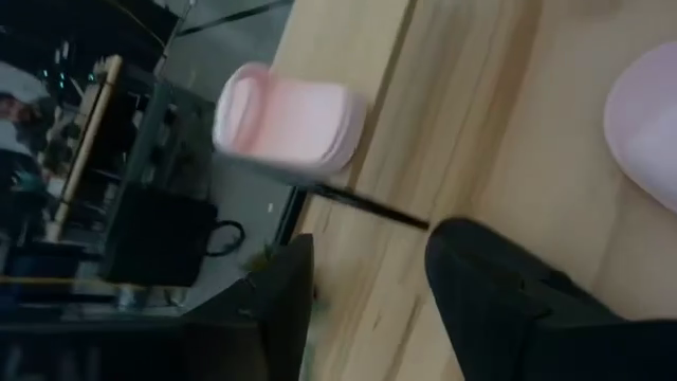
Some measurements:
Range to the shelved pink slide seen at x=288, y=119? I'd say 332 mm.
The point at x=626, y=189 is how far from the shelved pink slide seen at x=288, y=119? I get 303 mm.
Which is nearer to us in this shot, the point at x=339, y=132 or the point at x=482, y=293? The point at x=482, y=293, I think.
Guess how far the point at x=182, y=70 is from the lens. Roughly 3674 mm.
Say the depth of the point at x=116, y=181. Roughly 2329 mm from the viewpoint.
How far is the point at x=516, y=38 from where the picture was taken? Looks like 383 mm.
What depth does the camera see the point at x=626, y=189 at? Close to 285 mm.
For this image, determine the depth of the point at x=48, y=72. Maybe 2345 mm.
